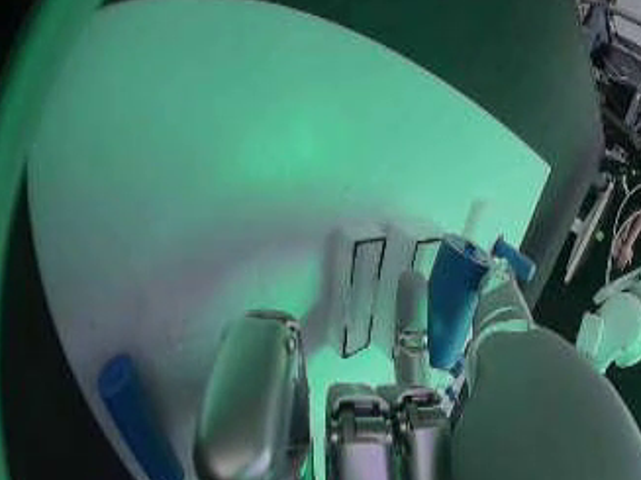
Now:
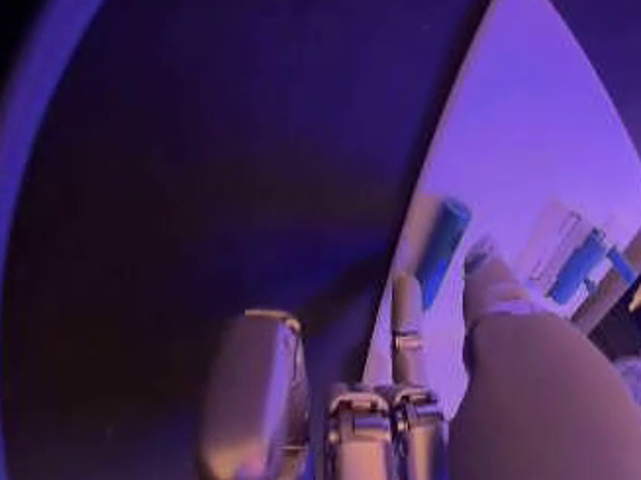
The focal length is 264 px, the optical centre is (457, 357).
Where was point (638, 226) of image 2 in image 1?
[532, 201]
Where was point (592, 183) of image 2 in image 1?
[404, 175]
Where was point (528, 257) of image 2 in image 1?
[333, 327]
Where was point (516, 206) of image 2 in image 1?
[252, 285]
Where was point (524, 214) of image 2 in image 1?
[277, 285]
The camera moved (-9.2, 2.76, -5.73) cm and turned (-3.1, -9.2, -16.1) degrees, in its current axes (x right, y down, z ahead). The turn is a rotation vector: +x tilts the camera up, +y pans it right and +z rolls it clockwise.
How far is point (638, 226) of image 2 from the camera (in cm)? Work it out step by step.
In image 1: (532, 201)
Lens distortion: too large to triangulate
Estimated depth ≈ 32.0 cm
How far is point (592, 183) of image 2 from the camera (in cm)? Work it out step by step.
In image 1: (404, 175)
Lens distortion: too large to triangulate
Estimated depth ≈ 17.6 cm
